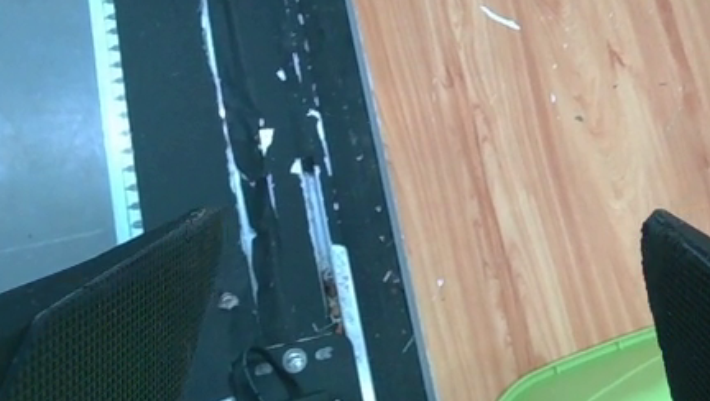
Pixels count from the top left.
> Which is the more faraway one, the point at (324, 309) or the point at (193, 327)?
The point at (324, 309)
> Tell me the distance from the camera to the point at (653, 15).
54.4 centimeters
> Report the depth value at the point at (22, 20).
43.8 centimeters
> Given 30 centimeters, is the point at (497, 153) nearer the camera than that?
No
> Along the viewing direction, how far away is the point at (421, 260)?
46.3 centimeters
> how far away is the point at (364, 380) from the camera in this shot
44.0 centimeters
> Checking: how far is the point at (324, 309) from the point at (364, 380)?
4.8 centimeters
